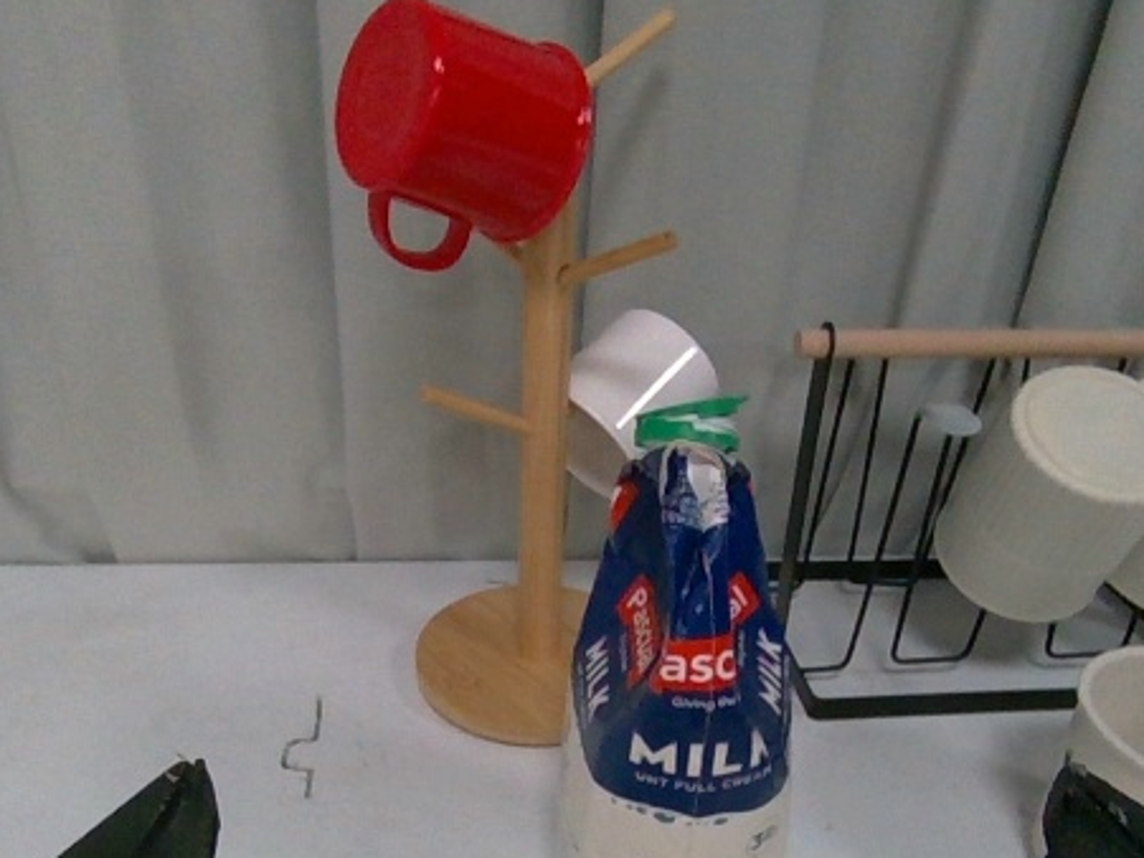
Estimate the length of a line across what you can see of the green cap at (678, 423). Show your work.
Physical span ~ 2.8 cm
Endpoints: (637, 423), (734, 423)
Apparent span = 734 - 637 = 97 px
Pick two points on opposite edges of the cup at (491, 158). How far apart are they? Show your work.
Physical span ~ 9.1 cm
Endpoints: (338, 105), (575, 187)
Apparent span = sqrt((575 - 338)**2 + (187 - 105)**2) = 251 px
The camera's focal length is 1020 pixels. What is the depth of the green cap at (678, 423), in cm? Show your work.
Depth = focal length * physical span / apparent span = 1020 * 2.8 / 97 = 29.4 cm
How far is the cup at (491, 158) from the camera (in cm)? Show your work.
Depth = focal length * physical span / apparent span = 1020 * 9.1 / 251 = 37.0 cm
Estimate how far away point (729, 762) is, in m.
0.28
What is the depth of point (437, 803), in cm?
45.2
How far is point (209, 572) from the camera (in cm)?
61.6
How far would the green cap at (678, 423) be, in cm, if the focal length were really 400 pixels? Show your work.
Depth = focal length * physical span / apparent span = 400 * 2.8 / 97 = 11.5 cm
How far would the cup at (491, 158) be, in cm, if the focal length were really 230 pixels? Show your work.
Depth = focal length * physical span / apparent span = 230 * 9.1 / 251 = 8.3 cm
